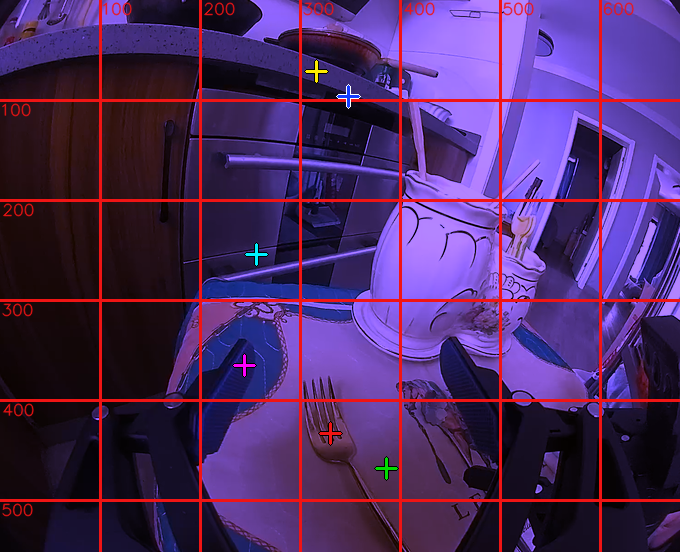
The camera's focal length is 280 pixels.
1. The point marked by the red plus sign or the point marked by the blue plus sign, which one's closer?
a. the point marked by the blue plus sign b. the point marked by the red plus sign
b.
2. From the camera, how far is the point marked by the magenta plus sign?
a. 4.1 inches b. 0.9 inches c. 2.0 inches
a.
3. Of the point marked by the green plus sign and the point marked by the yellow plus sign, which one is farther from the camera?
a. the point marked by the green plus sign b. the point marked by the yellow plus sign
b.
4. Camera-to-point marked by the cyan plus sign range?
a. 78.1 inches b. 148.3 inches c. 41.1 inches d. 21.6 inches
d.
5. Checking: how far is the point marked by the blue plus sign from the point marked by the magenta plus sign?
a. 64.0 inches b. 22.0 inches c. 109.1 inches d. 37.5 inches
b.
